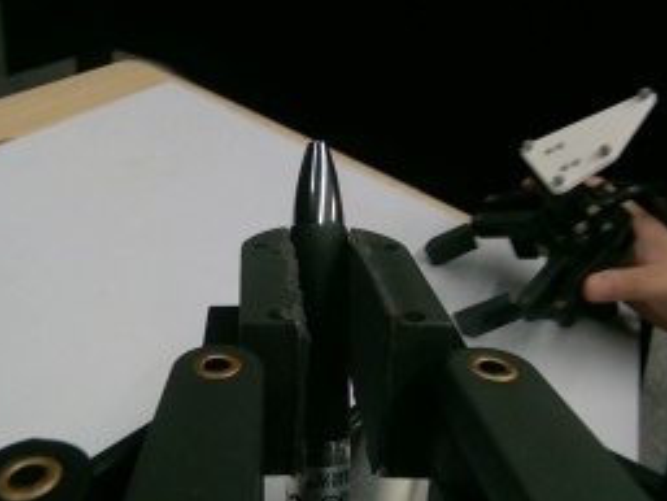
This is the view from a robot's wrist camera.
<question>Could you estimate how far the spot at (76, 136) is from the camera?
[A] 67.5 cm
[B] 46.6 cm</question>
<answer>[B]</answer>
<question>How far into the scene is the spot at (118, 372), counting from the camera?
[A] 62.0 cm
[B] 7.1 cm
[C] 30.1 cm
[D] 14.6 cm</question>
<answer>[C]</answer>
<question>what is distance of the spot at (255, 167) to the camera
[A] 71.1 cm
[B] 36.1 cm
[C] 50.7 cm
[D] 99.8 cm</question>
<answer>[C]</answer>
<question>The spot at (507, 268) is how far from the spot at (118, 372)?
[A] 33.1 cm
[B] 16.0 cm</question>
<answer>[A]</answer>
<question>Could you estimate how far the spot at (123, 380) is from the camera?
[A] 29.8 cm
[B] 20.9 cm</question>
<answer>[A]</answer>
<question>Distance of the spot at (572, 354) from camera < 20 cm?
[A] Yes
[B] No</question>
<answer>[B]</answer>
